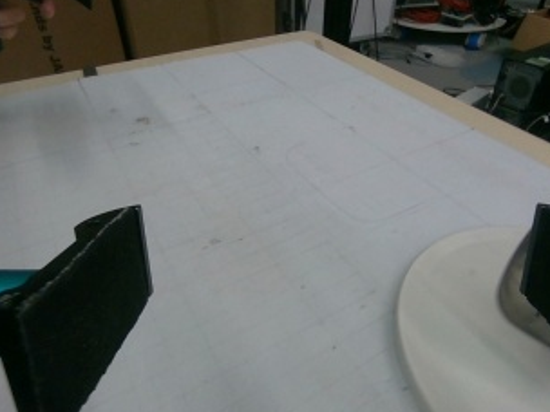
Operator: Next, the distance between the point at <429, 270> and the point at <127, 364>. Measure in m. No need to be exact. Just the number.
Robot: 0.21
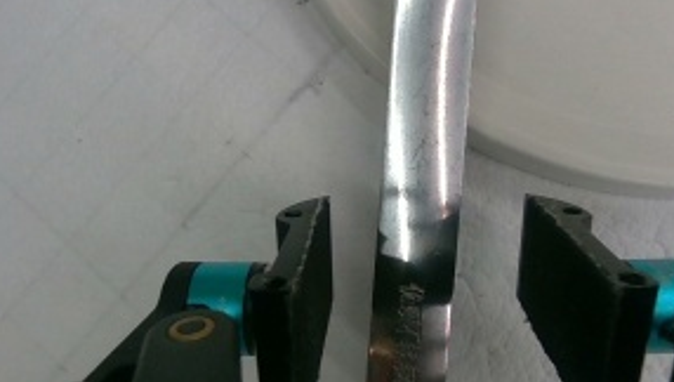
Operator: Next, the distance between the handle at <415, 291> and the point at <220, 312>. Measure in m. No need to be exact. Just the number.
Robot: 0.03
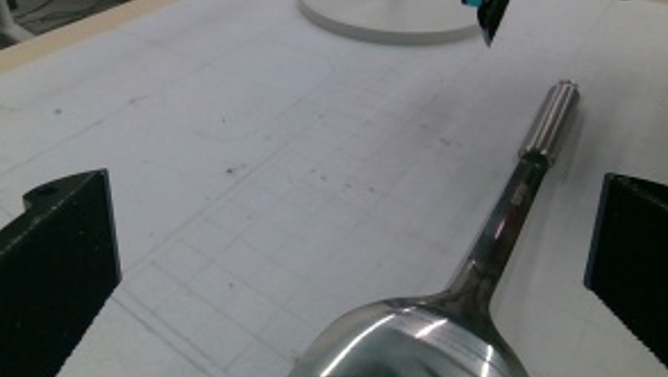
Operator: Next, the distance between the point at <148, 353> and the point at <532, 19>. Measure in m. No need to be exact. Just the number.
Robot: 0.48
